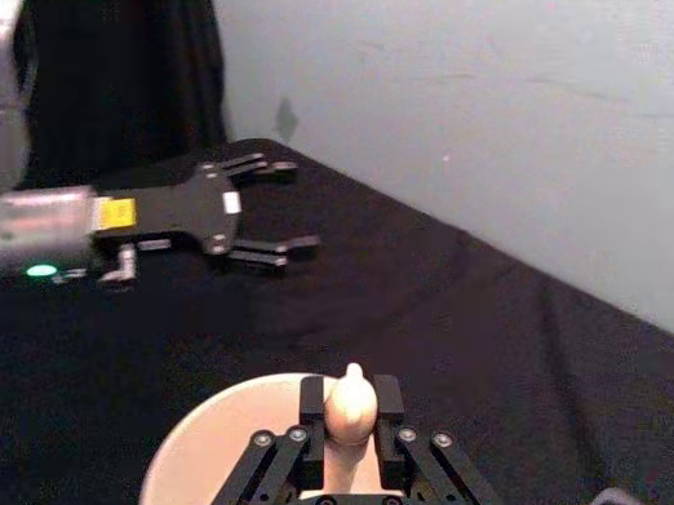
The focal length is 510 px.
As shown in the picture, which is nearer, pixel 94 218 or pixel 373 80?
pixel 94 218

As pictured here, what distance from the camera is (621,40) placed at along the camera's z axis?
0.38 m

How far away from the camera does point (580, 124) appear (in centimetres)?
42.5

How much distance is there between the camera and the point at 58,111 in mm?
843

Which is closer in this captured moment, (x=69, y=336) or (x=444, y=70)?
(x=69, y=336)

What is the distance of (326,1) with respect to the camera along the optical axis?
2.047ft

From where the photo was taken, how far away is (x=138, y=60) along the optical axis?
882 millimetres

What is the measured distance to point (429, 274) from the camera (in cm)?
50.4

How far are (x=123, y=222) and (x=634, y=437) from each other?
366mm

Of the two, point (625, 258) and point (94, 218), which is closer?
point (94, 218)

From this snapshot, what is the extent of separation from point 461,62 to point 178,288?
35.7 centimetres

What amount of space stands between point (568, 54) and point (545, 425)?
289 mm

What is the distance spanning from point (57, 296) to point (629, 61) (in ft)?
1.75

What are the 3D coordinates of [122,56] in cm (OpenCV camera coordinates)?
(-37.7, -34.4, 86.3)

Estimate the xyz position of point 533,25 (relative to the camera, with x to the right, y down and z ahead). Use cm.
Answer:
(16.7, -19.3, 42.4)

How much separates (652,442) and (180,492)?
29.4cm

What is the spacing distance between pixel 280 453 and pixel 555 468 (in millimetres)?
260

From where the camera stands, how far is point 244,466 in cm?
12.3

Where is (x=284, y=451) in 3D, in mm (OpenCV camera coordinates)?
(-13, 50, 130)

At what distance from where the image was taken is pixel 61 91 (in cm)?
83.2

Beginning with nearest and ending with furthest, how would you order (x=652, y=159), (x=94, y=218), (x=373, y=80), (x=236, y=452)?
(x=236, y=452)
(x=94, y=218)
(x=652, y=159)
(x=373, y=80)

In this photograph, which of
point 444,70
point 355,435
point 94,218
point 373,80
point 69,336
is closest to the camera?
point 355,435

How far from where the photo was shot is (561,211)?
47.0 cm
